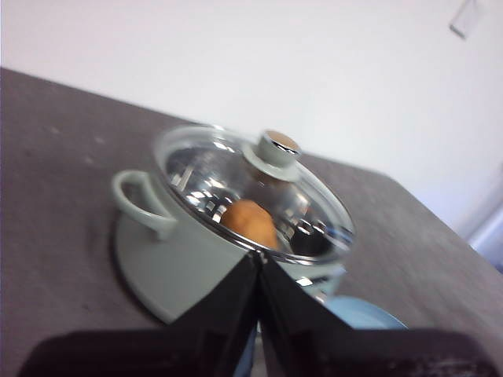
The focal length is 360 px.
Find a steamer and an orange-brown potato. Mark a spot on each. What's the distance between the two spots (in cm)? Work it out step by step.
Steamer: pixel (197, 252), depth ≈ 29.4 cm
Orange-brown potato: pixel (250, 223), depth ≈ 37.4 cm
Gap across the image ≈ 4.5 cm
Depth gap = 37.4 - 29.4 = 8.0 cm
Distance = √(gap across the image² + depth gap²) = √(4.5² + 8.0²) = 9.2 cm
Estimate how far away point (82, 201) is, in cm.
44.9
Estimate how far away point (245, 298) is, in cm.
9.8
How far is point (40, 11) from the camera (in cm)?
62.3
